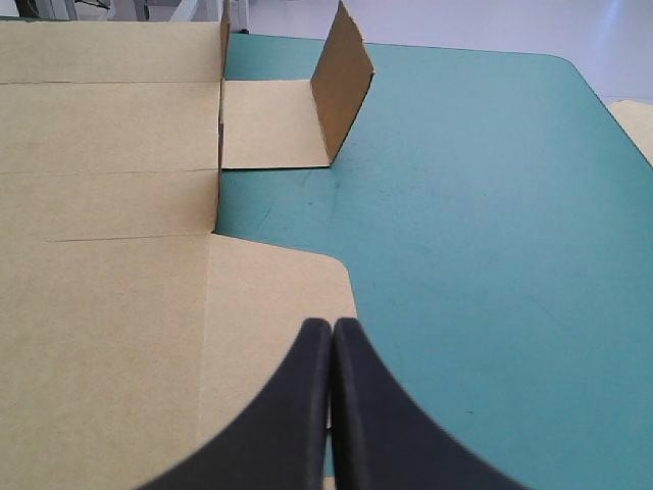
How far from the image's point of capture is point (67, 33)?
0.682 meters

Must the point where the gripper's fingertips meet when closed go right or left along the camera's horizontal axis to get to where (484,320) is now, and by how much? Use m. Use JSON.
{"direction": "right", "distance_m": 0.106}

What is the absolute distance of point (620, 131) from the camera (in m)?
0.564

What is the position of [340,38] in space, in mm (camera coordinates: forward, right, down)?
(526, 15, -191)

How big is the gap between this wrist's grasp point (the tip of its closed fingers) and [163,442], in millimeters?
185

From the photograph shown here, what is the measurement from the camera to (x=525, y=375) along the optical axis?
1.024ft

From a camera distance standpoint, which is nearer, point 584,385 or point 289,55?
point 584,385

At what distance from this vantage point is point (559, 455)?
274 mm

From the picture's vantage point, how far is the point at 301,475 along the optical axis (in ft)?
0.201

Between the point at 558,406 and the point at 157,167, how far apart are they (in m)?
0.366

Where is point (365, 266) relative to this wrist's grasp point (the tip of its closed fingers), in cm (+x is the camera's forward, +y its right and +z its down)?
(25.4, 2.9, 0.2)

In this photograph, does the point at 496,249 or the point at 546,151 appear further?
the point at 546,151

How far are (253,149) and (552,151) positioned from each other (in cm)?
30.5

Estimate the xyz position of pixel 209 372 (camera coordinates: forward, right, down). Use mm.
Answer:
(298, -68, 89)

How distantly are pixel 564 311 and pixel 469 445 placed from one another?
13.2 centimetres

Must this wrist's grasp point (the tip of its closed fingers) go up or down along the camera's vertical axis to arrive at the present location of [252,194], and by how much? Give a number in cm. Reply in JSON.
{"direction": "up", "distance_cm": 5.6}

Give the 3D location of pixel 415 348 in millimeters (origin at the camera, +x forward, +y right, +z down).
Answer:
(322, 58, 81)

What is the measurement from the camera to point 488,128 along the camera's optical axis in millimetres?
552

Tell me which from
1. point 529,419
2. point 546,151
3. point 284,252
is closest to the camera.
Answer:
point 529,419

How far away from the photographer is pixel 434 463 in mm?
65

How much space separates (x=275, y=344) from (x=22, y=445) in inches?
5.54

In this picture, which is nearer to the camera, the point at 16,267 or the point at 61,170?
the point at 16,267

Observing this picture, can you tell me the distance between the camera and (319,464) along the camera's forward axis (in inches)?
2.59

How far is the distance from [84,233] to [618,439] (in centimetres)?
37.8

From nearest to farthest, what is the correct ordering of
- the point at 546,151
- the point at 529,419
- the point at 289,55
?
the point at 529,419 < the point at 546,151 < the point at 289,55

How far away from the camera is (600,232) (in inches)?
16.69

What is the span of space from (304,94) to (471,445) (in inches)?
16.71
